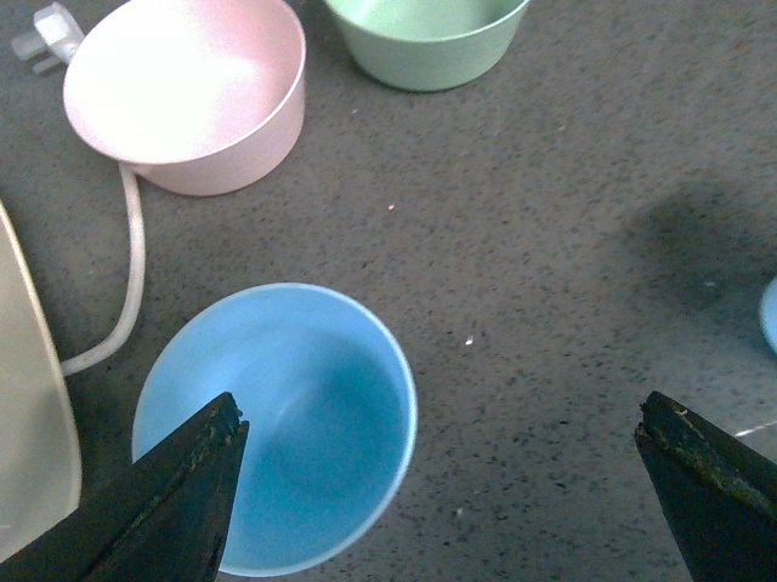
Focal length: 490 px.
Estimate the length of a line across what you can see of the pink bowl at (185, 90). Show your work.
Physical size: about 11.4 cm
Edges: (64, 97), (304, 97)
Size in the image = 304 - 64 = 240 px
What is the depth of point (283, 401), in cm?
21.4
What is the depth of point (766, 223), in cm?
23.3
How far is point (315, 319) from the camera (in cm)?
16.6
